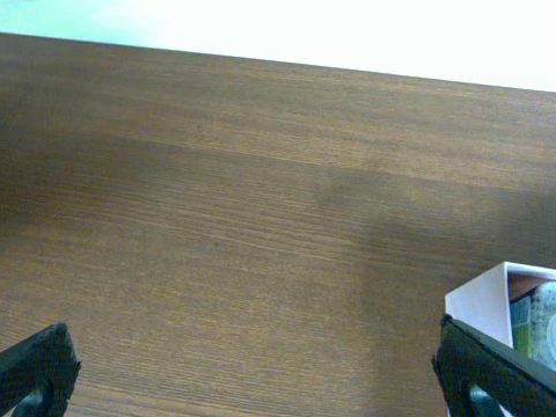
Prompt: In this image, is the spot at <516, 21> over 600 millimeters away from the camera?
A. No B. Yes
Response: A. No

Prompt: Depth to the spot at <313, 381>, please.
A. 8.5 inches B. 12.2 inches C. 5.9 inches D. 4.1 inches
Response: B. 12.2 inches

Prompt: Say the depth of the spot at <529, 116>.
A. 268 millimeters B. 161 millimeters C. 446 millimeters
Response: C. 446 millimeters

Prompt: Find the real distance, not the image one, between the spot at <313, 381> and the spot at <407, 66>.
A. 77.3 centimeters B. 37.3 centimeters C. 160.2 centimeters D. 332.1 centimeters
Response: B. 37.3 centimeters

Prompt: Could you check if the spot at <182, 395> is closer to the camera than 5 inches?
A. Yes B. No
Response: B. No

